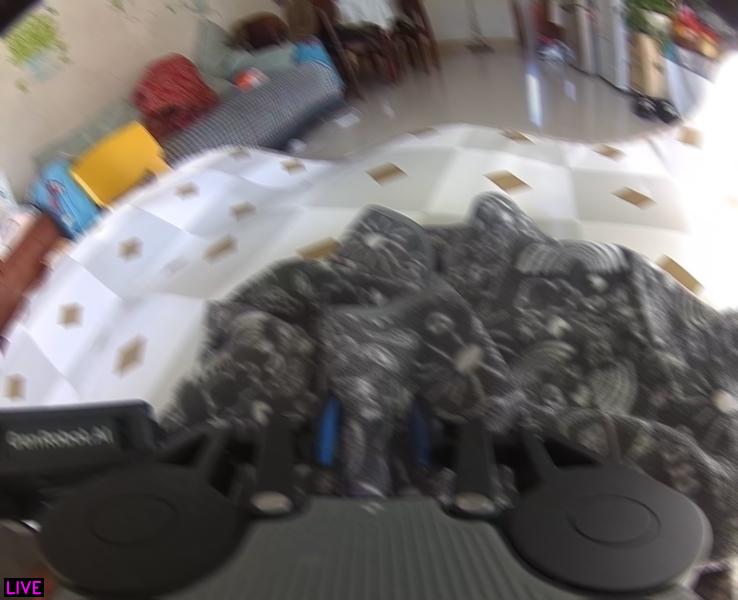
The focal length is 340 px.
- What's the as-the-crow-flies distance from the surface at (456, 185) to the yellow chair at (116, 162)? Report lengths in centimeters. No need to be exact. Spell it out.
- eighty-eight centimetres
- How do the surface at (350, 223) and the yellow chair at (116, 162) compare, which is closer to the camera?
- the surface at (350, 223)
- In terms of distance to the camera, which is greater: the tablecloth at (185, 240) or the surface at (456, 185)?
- the tablecloth at (185, 240)
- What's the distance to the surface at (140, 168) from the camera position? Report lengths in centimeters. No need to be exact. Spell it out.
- seventy-four centimetres
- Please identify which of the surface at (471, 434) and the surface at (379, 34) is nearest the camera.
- the surface at (471, 434)
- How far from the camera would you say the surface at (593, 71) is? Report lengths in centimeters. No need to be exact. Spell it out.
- one hundred fifty-eight centimetres
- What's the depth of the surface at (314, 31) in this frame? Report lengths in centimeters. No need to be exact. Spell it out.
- one hundred forty-seven centimetres
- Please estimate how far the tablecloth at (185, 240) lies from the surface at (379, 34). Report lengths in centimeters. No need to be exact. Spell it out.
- two hundred seventeen centimetres
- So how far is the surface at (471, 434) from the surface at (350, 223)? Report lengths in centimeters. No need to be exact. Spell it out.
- thirty-four centimetres
